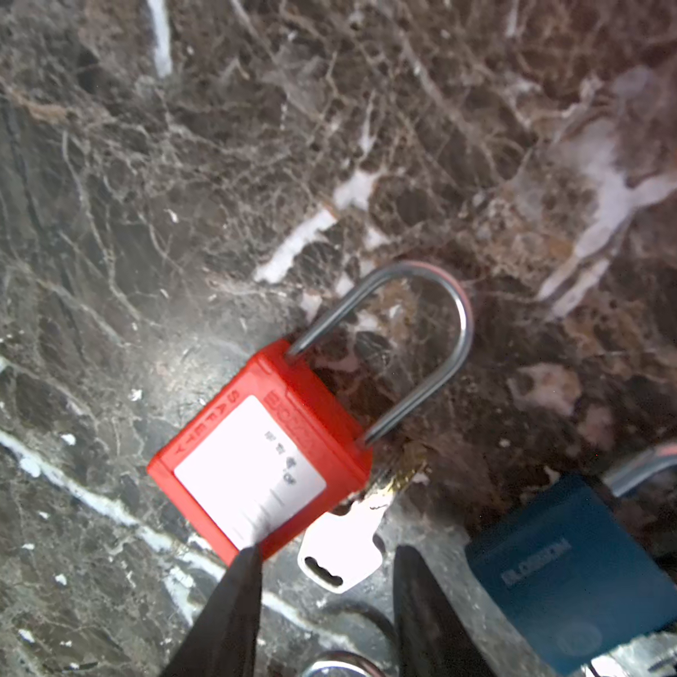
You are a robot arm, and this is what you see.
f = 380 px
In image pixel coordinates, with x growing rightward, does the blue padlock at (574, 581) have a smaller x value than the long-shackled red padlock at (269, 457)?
no
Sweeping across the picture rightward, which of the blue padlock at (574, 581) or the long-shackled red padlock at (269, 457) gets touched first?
the long-shackled red padlock
